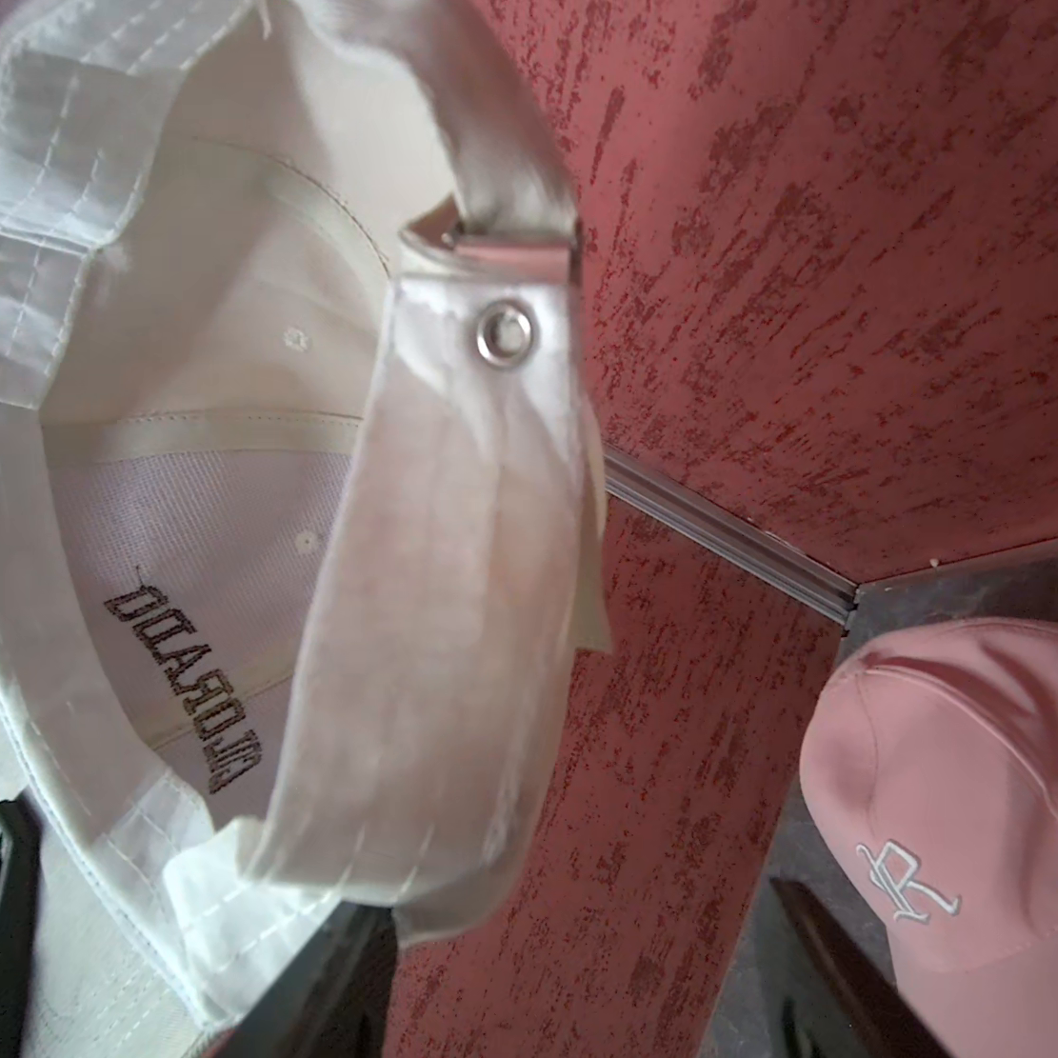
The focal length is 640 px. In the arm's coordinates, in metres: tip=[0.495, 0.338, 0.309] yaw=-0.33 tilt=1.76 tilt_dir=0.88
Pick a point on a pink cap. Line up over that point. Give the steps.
Pink cap: pixel (981, 732)
Going straight down, the gripper lands at: (764, 1032)
Gap right in the picture ≈ 0.060 m
Gap up in the picture ≈ 0.220 m
Picture right, in the arm's axes = (cos(yaw), sin(yaw)) = (cos(-0.33), sin(-0.33)) = (0.946, -0.324)
Picture up, in the arm's axes = (-sin(yaw), cos(yaw)) = (0.324, 0.946)
Move = gap right × picture right + gap up × picture up = 0.060 × (0.946, -0.324) + 0.220 × (0.324, 0.946) = (0.128, 0.189) m
Target = tip + move = (0.495, 0.338) + (0.128, 0.189) = (0.623, 0.527) m
Distance to move = √(0.128² + 0.189²) = 0.228 m
Lined up before the move (within 0.02 m)? 0.228 ≥ 0.02, so no
